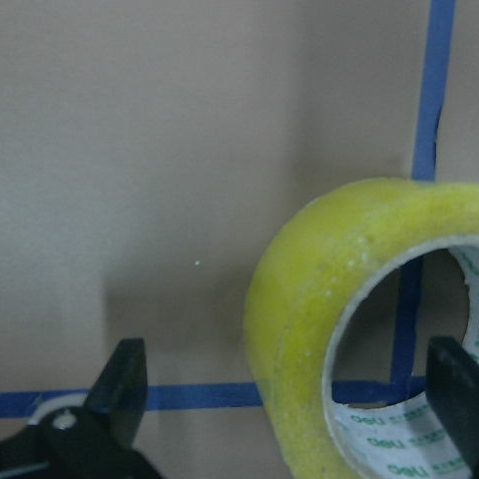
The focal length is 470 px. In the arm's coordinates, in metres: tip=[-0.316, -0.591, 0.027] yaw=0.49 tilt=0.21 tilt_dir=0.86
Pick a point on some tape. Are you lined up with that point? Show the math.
Tape: at (366, 229)
Spot straight below the gripper: (285, 351)
Gap right in the picture ≈ 0.015 m
Gap up in the picture ≈ 0.044 m
Picture right, in the arm's axes = (cos(yaw), sin(yaw)) = (cos(0.49), sin(0.49)) = (0.882, 0.471)
Picture up, in the arm's axes = (-sin(yaw), cos(yaw)) = (-0.471, 0.882)
Move = gap right × picture right + gap up × picture up = 0.015 × (0.882, 0.471) + 0.044 × (-0.471, 0.882) = (-0.007, 0.046) m
Target = tip + move = (-0.316, -0.591) + (-0.007, 0.046) = (-0.323, -0.545) m
Length of the move = √((-0.007)² + 0.046²) = 0.047 m
Lined up (within 0.02 m)? 0.047 ≥ 0.02, so no
